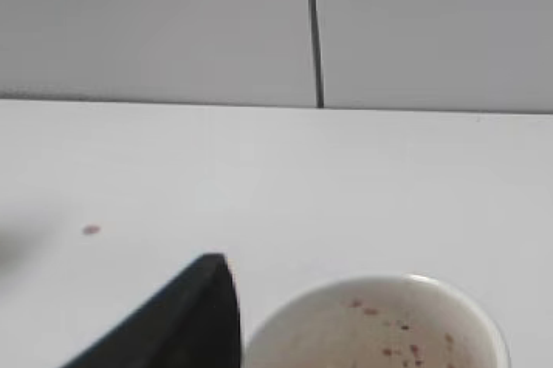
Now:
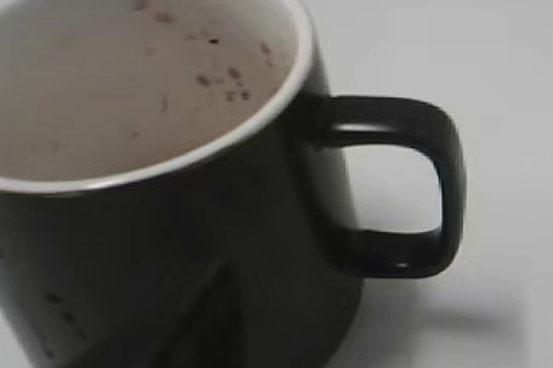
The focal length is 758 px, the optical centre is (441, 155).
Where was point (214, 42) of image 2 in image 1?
[405, 328]
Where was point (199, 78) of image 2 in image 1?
[384, 350]
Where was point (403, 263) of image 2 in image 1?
out of view
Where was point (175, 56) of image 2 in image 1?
[371, 336]
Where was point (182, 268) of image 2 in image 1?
out of view
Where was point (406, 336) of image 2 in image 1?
out of view
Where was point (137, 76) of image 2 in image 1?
[341, 352]
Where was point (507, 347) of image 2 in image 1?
out of view
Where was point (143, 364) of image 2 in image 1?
on the gripper
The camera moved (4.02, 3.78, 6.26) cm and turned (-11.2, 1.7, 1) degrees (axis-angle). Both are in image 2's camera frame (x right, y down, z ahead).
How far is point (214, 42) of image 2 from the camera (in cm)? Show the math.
Same point in image 1: (405, 328)
Lens distortion: small
With the camera's turn undone = (405, 328) rotated by (11.2, -1.7, -1) degrees = (385, 178)
Parallax in x = 385 − 214 = 171 px
Pixels from centre = 385 − 441 = -56 px
Depth = (focal length × move right − pixels from centre × move ahead) ÷ parallax = (758 × 4.02 − (-56) × 6.26) ÷ 171 = (3047.16 − (-350.56)) ÷ 171 = 3397.72 ÷ 171 = 19.9 cm
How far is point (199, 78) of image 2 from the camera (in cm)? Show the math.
Same point in image 1: (384, 350)
Lens distortion: small
With the camera's turn undone = (384, 350) rotated by (11.2, -1.7, -1) degrees = (365, 199)
Parallax in x = 365 − 199 = 166 px
Pixels from centre = 365 − 441 = -76 px
Depth = (focal length × move right − pixels from centre × move ahead) ÷ parallax = (758 × 4.02 − (-76) × 6.26) ÷ 166 = (3047.16 − (-475.76)) ÷ 166 = 3522.92 ÷ 166 = 21.2 cm
